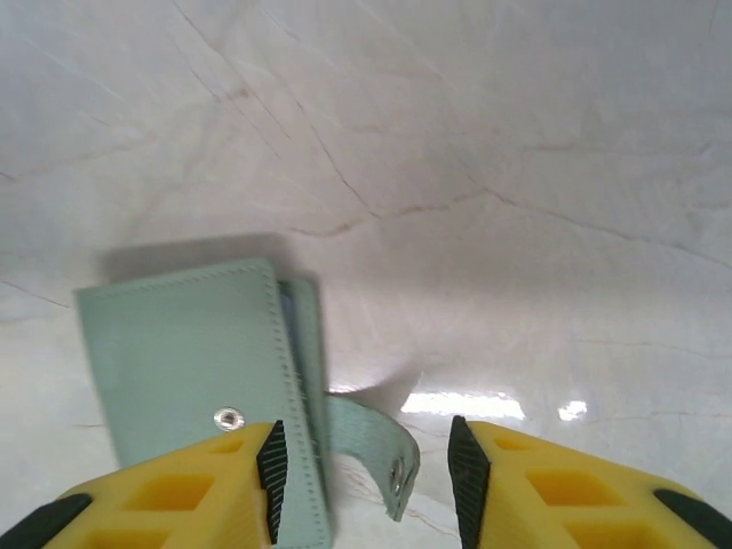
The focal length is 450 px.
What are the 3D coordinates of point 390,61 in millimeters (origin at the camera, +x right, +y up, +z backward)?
(9, 65, -135)

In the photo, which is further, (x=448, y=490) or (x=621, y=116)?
(x=448, y=490)

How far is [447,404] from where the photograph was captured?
152 mm

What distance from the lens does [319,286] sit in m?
0.15

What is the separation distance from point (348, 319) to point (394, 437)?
0.144 ft

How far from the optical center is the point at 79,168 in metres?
0.16

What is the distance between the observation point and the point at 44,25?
15.1cm

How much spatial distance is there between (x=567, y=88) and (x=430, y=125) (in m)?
0.04

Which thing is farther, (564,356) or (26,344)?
(26,344)

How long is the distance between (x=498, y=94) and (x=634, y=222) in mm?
55

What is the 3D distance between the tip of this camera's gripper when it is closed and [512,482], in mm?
35

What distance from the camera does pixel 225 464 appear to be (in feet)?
0.24

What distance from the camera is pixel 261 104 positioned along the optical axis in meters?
0.14

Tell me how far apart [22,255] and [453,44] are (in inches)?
6.77

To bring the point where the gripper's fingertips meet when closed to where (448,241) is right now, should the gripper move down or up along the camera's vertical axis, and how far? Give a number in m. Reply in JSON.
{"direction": "up", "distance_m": 0.046}

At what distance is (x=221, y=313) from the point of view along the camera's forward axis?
14.6 centimetres

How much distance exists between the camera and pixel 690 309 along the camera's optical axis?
134mm

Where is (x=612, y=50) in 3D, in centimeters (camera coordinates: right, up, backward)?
(7.1, 6.3, -12.5)

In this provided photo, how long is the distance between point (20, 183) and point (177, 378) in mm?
94

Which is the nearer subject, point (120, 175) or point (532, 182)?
point (532, 182)

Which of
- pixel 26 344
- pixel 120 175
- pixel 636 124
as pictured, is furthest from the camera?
pixel 26 344

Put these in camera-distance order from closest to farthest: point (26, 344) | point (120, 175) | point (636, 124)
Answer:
point (636, 124)
point (120, 175)
point (26, 344)

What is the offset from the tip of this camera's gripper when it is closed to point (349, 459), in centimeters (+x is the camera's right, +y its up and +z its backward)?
(-0.6, -3.1, -7.0)

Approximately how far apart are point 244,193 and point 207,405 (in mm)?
73

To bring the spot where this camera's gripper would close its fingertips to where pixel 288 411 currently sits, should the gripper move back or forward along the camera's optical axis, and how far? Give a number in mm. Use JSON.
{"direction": "forward", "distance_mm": 59}

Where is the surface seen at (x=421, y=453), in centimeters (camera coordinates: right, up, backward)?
(2.1, -6.2, -15.8)

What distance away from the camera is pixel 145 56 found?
14.7 cm
